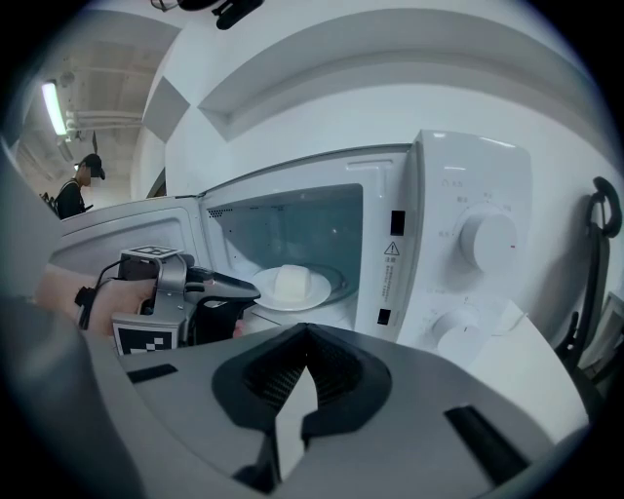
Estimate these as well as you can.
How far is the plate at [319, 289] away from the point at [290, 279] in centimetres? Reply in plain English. It comes to 5.4 centimeters.
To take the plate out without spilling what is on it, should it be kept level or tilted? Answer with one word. Level
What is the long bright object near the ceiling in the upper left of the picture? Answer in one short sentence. It is a lit tube-shaped ceiling light.
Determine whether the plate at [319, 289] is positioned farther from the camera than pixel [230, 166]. no
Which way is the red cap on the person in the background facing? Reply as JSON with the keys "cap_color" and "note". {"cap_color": "black", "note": "The cap is not red; the person in the background is wearing a black cap that faces right."}
